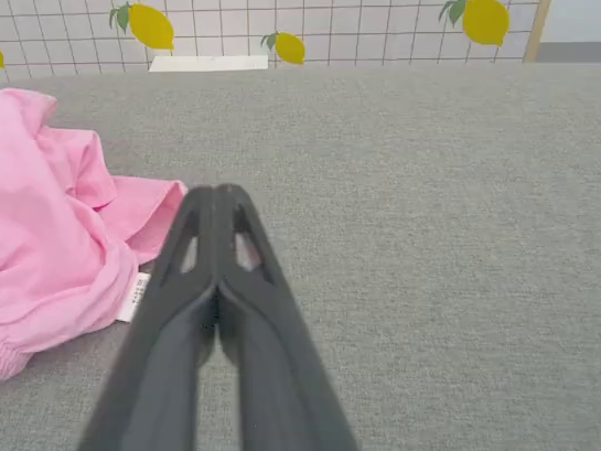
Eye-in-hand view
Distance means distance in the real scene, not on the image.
What is the distance between point (515,251) and point (556,186), measured point to point? Round it. -> Somewhere around 7 cm.
Is point (515,251) out past 50 cm from the camera? -> no
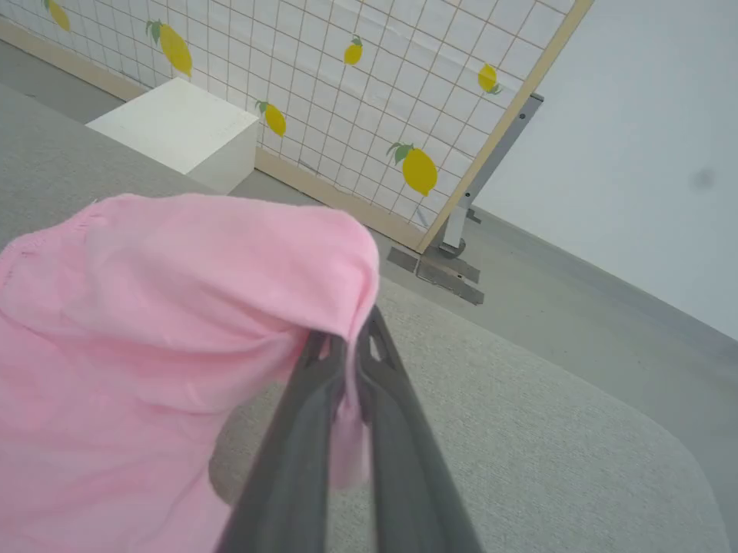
What is the distance between point (86,93) and point (604,352), measured point to point? Round it. -> Somewhere around 144 cm.
Is point (167,117) out past 42 cm from the camera? -> yes
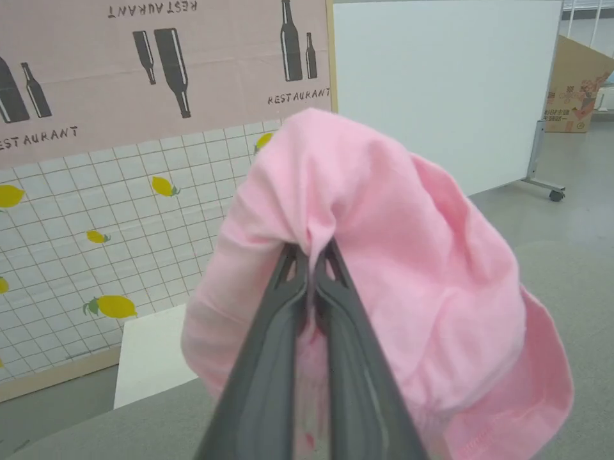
What is the distance between point (486,85) and point (148,409), measured point to point? Round it. -> Somewhere around 152 cm.
Is point (148,409) out past 20 cm from the camera? -> yes
